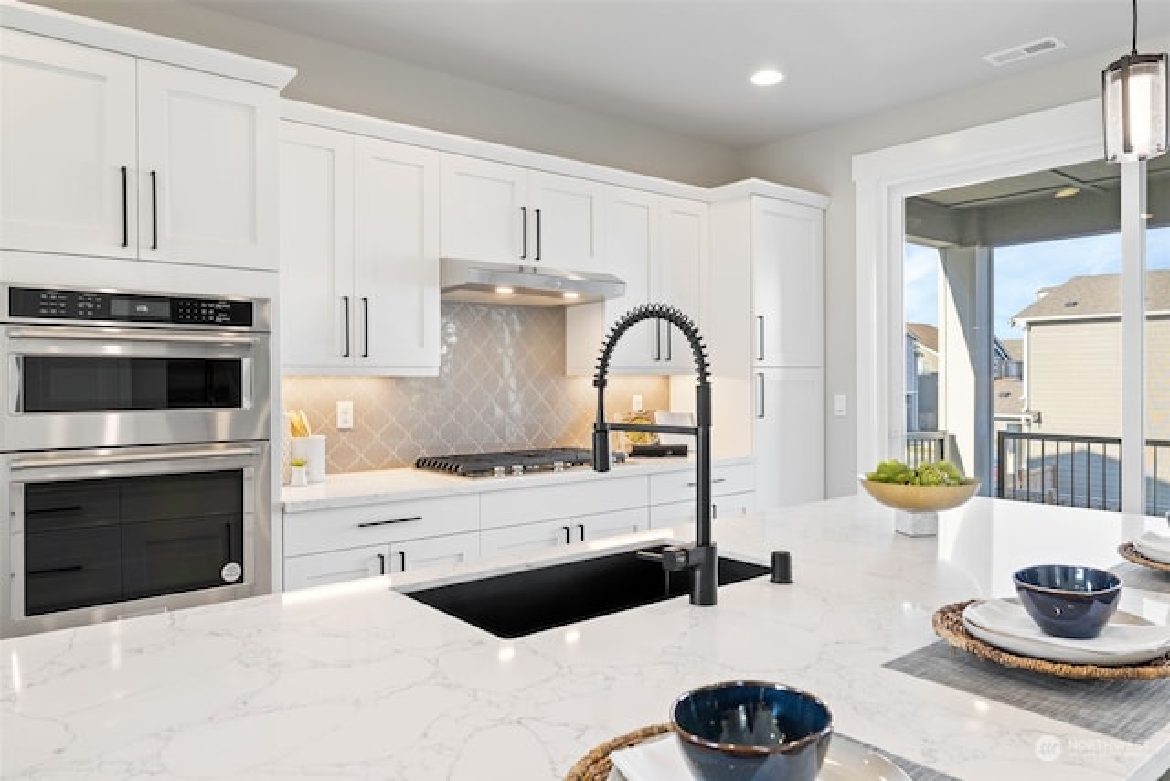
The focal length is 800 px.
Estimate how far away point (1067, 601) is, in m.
1.02
